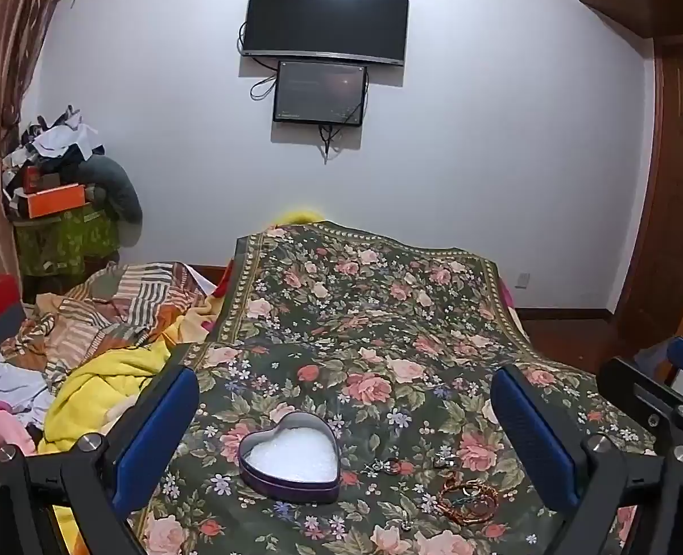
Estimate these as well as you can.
The range from the camera to the spot at pixel (x=532, y=513) is twenty-three centimetres.
The range from the camera to the spot at pixel (x=201, y=357) is forty-five centimetres.
The range from the camera to the spot at pixel (x=461, y=1) is one hundred twenty-one centimetres.
The range from the camera to the spot at pixel (x=307, y=344) is fifty centimetres.
The range from the camera to the spot at pixel (x=587, y=338) is one hundred seventy-one centimetres.
The range from the camera to the spot at pixel (x=119, y=166) is one hundred thirty-one centimetres.
